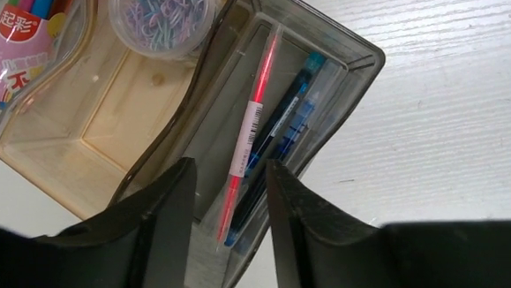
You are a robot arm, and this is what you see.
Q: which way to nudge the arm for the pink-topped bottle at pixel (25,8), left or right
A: left
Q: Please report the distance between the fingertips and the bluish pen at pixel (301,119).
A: 3.5 in
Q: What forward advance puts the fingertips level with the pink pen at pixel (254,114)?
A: 2.5 in
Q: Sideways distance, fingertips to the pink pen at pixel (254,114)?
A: right by 0.5 in
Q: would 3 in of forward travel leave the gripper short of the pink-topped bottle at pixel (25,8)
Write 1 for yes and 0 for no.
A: 1
